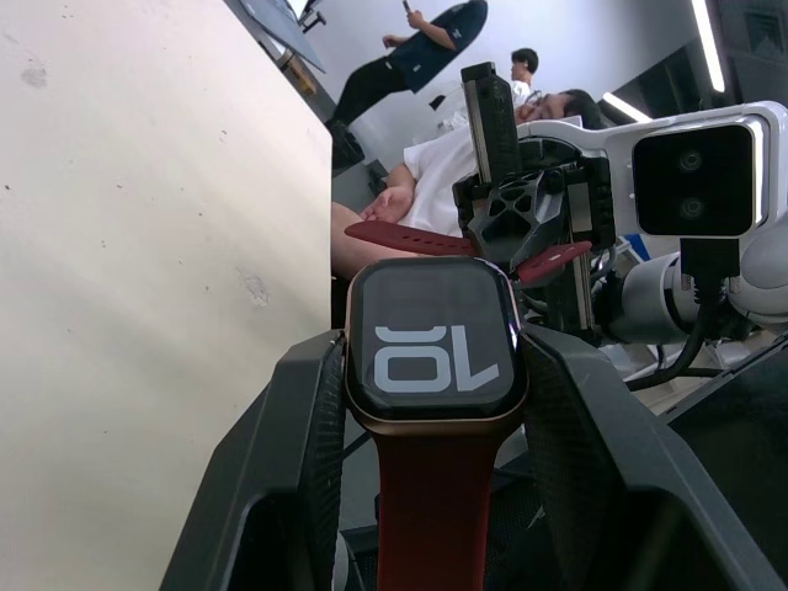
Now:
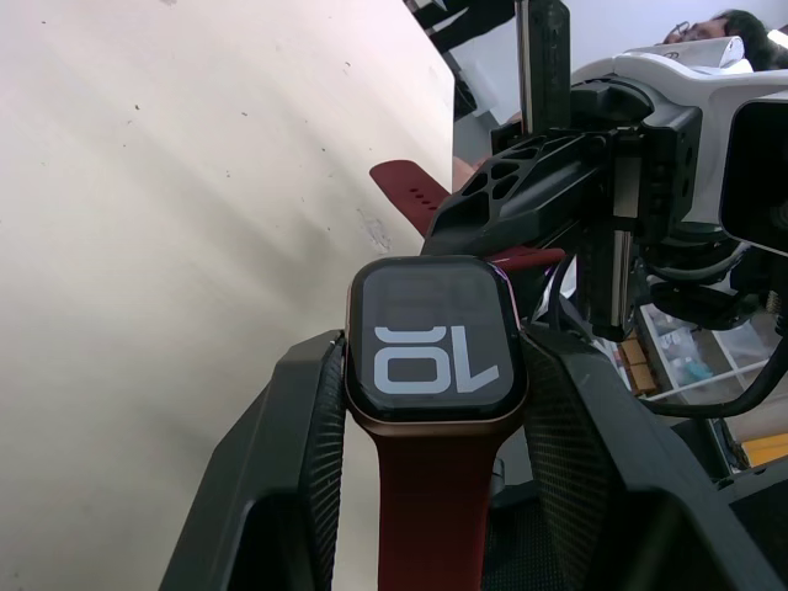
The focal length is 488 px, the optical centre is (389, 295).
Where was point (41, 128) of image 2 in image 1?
out of view
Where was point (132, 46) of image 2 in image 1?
out of view
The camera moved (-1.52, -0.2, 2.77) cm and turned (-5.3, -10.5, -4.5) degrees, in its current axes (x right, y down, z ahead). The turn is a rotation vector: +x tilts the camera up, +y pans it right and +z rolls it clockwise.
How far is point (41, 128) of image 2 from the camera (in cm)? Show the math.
Match in image 1: out of view, so can't triangulate
Estimated depth ≈ 12.8 cm
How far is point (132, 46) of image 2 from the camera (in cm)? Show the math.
Match in image 1: out of view, so can't triangulate
Estimated depth ≈ 16.6 cm
